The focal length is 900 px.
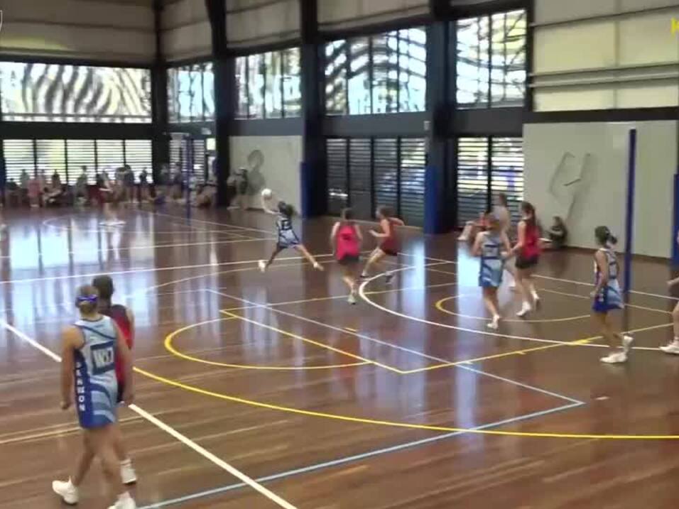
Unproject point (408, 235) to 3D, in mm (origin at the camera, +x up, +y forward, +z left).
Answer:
(545, 25410, -1968)

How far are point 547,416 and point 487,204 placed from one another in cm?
1694

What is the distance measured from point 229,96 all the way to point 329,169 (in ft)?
22.7

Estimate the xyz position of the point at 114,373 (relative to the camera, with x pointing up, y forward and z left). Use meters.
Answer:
(-0.80, 6.11, 1.52)

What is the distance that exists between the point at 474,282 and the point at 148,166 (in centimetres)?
2728

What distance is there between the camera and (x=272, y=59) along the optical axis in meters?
33.5

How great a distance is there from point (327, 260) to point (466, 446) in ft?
40.6

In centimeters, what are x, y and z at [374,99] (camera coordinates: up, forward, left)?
(499, 2888, -114)

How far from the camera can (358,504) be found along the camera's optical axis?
253 inches

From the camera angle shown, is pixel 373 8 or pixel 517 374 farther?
pixel 373 8

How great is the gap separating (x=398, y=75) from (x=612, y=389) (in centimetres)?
1961

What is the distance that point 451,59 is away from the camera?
25.5 metres

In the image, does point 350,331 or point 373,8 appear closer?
point 350,331

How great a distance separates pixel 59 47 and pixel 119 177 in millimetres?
5820

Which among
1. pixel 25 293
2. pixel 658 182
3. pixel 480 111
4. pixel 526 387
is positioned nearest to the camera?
pixel 526 387

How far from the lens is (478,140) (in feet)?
82.5

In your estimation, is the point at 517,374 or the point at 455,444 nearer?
the point at 455,444

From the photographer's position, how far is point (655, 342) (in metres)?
11.6

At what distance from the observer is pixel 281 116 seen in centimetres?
3328

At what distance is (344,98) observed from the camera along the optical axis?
3028 centimetres

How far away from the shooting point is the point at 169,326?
1287cm

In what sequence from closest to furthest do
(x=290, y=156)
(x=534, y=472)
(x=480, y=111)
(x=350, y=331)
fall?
(x=534, y=472), (x=350, y=331), (x=480, y=111), (x=290, y=156)

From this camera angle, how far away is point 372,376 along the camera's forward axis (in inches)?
394
